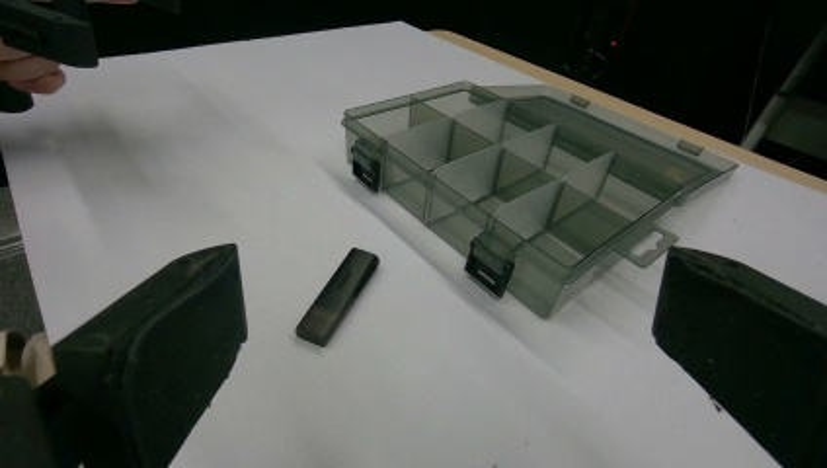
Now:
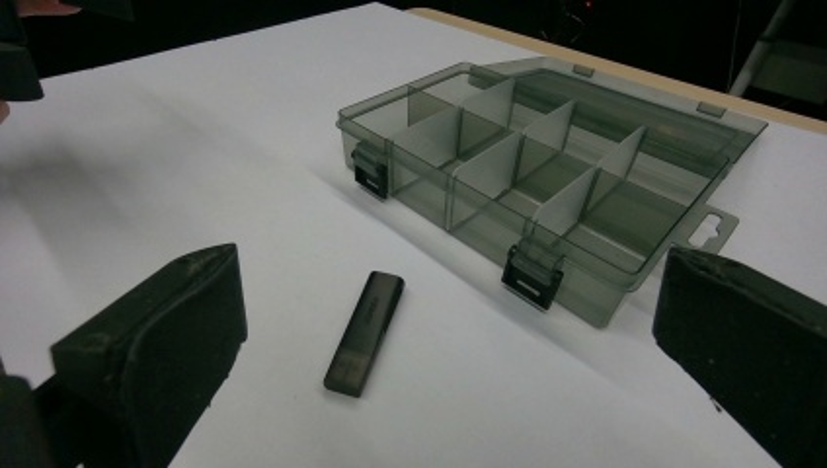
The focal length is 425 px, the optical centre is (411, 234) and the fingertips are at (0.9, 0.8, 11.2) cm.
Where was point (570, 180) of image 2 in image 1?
[534, 188]
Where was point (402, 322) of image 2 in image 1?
[372, 293]
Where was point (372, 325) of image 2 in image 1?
[344, 290]
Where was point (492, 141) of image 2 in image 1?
[475, 150]
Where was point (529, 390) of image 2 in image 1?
[471, 360]
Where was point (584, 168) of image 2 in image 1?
[550, 180]
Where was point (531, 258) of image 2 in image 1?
[490, 250]
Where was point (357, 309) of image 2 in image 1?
[334, 276]
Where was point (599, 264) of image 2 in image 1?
[543, 258]
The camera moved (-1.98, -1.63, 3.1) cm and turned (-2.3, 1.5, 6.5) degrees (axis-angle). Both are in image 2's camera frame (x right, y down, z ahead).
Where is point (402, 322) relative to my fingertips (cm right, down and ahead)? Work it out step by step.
Same point in image 1: (372, 293)
Lens distortion: small
With the camera's turn undone = (372, 293) rotated by (2.3, -1.5, -6.5) degrees = (367, 281)
Disparity in y = 281 - 322 = -41 px
Pixels from centre = 281 - 234 = 47 px
Depth = (focal length × move down - pixels from centre × move ahead) / disparity = (425 × (-1.63) - 47 × 3.1) / (-41) = (-692.75 - 145.7) / (-41) = -838.45 / (-41) = 20.5 cm
Right of the camera = (x - centre x) × depth / focal length = (402 - 411) × 20.5 / 425 = -0.4 cm
Down from the camera = (y - centre y) × depth / focal length = (322 - 234) × 20.5 / 425 = 4.2 cm
Offset = (right, down, depth) - fingertips = (-0.4, 4.2, 20.5) - (0.9, 0.8, 11.2) = (-1.3, 3.4, 9.3) cm
Would the fingertips close on that exact spot? no
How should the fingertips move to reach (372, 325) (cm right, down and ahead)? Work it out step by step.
Same point in image 1: (344, 290)
Lens distortion: small
With the camera's turn undone = (344, 290) rotated by (2.3, -1.5, -6.5) degrees = (339, 281)
Disparity in y = 281 - 325 = -44 px
Pixels from centre = 281 - 234 = 47 px
Depth = (focal length × move down - pixels from centre × move ahead) / disparity = (425 × (-1.63) - 47 × 3.1) / (-44) = (-692.75 - 145.7) / (-44) = -838.45 / (-44) = 19.1 cm
Right of the camera = (x - centre x) × depth / focal length = (372 - 411) × 19.1 / 425 = -1.8 cm
Down from the camera = (y - centre y) × depth / focal length = (325 - 234) × 19.1 / 425 = 4.1 cm
Offset = (right, down, depth) - fingertips = (-1.8, 4.1, 19.1) - (0.9, 0.8, 11.2) = (-2.7, 3.3, 7.9) cm
Would the fingertips close on that exact spot? no
